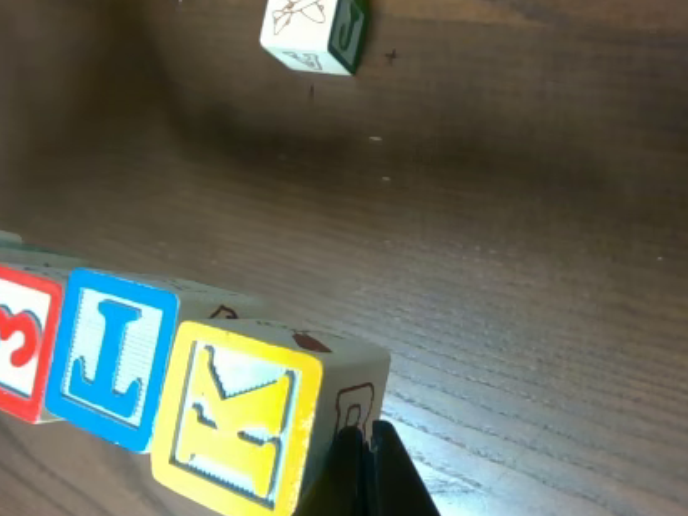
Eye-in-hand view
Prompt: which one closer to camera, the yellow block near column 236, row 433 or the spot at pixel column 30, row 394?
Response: yellow block near column 236, row 433

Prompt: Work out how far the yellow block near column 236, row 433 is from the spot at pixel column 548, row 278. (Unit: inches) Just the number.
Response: 6

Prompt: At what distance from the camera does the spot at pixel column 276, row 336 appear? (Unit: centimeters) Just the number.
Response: 9

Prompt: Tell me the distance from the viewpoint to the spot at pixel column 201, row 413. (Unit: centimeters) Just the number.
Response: 9

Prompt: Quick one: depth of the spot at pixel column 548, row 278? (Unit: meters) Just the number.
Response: 0.20

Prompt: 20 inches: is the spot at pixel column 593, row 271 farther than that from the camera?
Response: no

